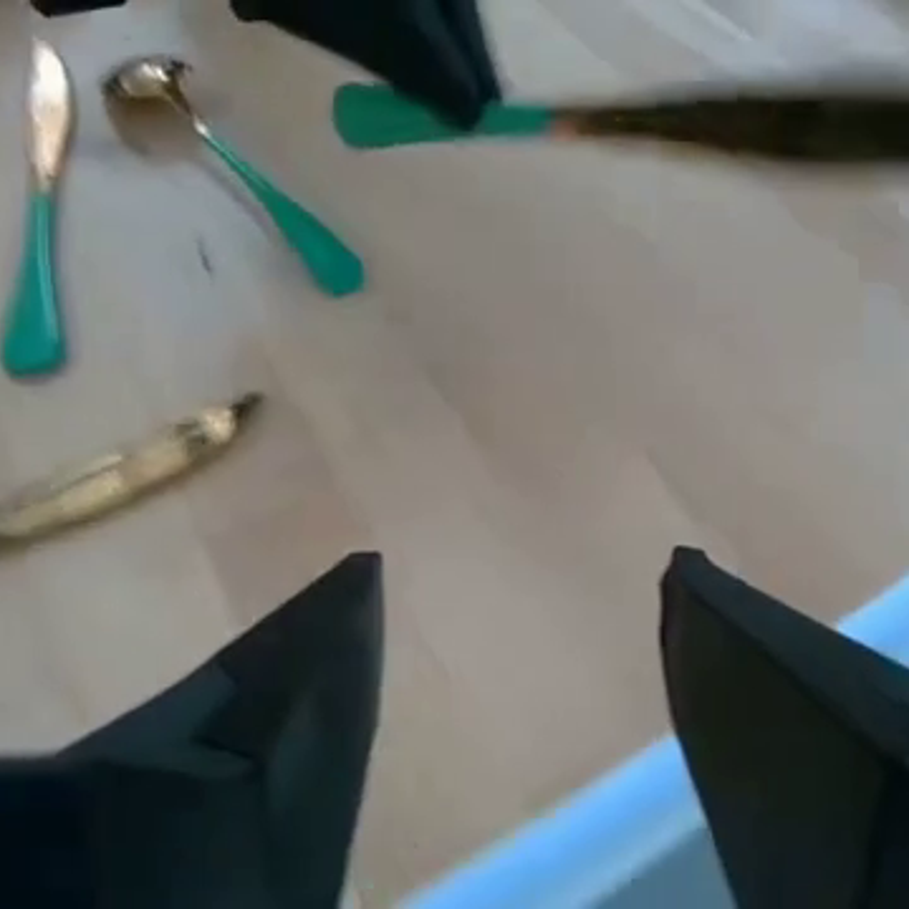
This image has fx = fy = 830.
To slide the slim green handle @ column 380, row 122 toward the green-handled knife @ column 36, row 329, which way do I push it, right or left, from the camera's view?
Left.
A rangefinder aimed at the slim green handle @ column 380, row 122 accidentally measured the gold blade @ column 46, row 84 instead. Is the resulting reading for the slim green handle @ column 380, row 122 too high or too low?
Too high.
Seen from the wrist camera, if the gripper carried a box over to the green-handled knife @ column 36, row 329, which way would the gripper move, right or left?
Left.
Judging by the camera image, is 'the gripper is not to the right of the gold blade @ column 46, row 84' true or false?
False.
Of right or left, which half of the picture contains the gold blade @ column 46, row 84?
Left.
